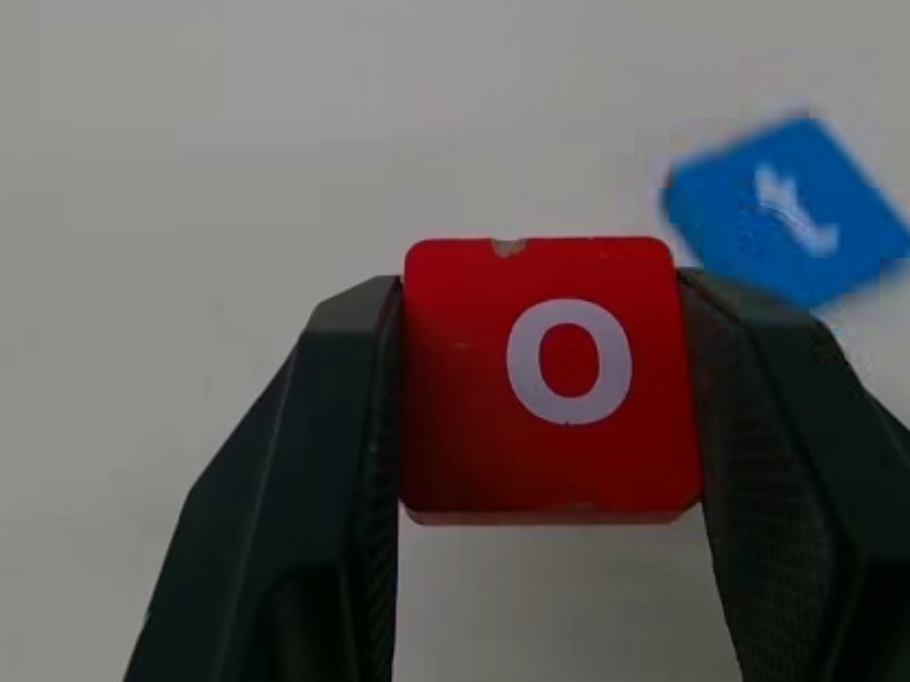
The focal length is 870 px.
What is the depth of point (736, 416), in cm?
7.6
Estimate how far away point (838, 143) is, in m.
0.161
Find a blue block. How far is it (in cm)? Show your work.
Location: (777, 210)
Endpoints: (729, 149), (845, 292)
Apparent size = √((845 - 729)² + (292 - 149)²) = 184 px
Real size ≈ 3.3 cm
Distance = focal length × real size / apparent size = 870 × 3.3 / 184 = 15.6 cm
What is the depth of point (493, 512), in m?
0.088
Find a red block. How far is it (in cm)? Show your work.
Location: (543, 353)
Endpoints: (549, 238), (552, 520)
Apparent size = √((552 - 549)² + (520 - 238)²) = 282 px
Real size ≈ 3.0 cm
Distance = focal length × real size / apparent size = 870 × 3.0 / 282 = 9.3 cm
